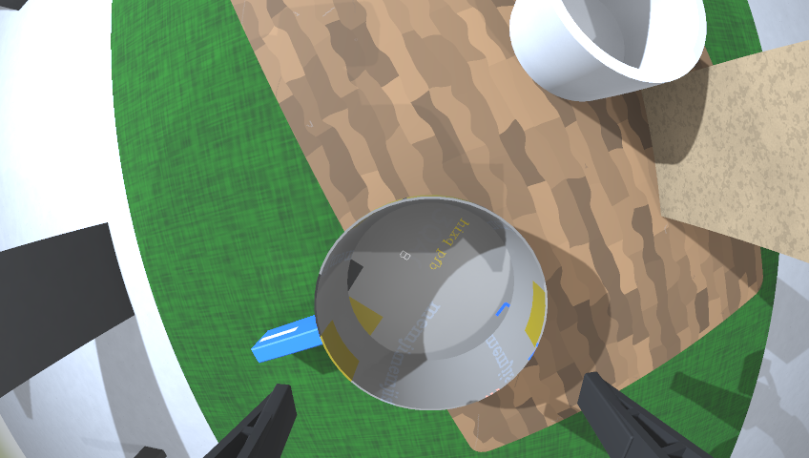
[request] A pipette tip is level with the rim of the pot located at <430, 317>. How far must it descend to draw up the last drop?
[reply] Approx. 4.1 cm.
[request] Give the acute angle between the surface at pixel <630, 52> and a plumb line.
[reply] Approx. 3 degrees.
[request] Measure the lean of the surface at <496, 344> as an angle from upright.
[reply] Approx. 14 degrees.
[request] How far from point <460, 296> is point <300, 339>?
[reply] Approx. 9.3 cm.
